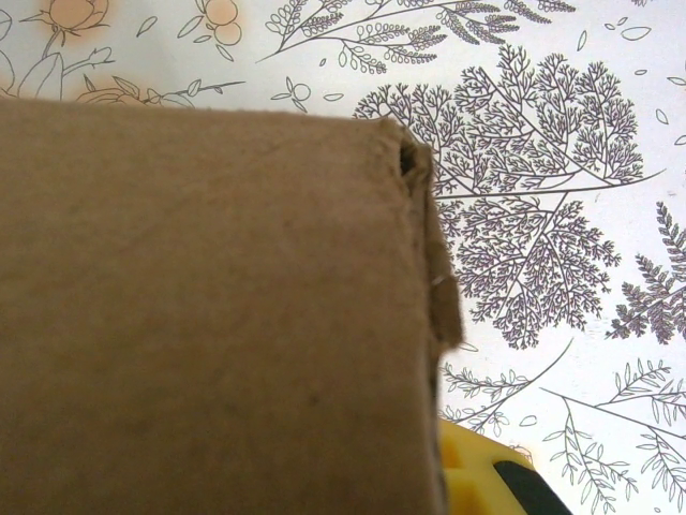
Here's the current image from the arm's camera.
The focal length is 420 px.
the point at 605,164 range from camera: 15.3 cm
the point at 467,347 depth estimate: 15.3 cm
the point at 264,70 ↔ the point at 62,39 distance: 6.4 cm
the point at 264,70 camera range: 13.9 cm
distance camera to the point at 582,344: 15.7 cm
